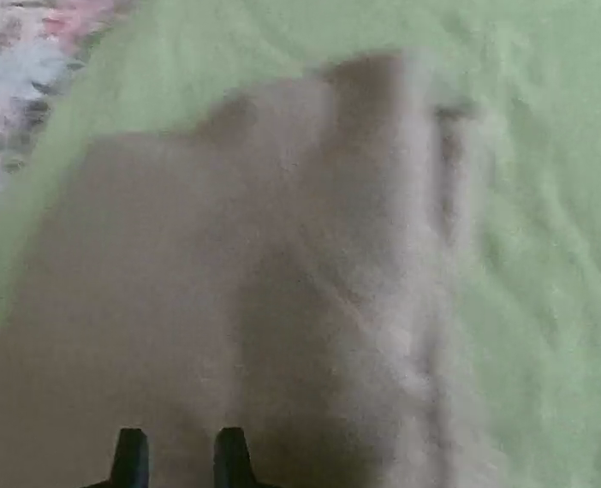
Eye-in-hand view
Input: Let me know the depth of point <552, 57>.
a: 243 mm
b: 100 mm
c: 156 mm
Output: a
Input: Point <158, 178> is less than 300 mm from camera, true?
a: Yes
b: No
Output: a
Input: Let me know the depth of point <454, 130>.
a: 512 mm
b: 246 mm
c: 118 mm
d: 56 mm
Output: b
Input: quick q: point <318, 467> farther from cam than point <42, 263>?
a: No
b: Yes
Output: a
Input: how far away is point <102, 311> from the camera in this shot
a: 314 mm
b: 126 mm
c: 199 mm
Output: c
Input: Please tell me the depth of point <549, 160> as seen from the camera.
a: 142 mm
b: 213 mm
Output: b
Input: How far does point <552, 57> sit from point <42, 263>?
a: 108 mm
b: 287 mm
c: 176 mm
Output: b
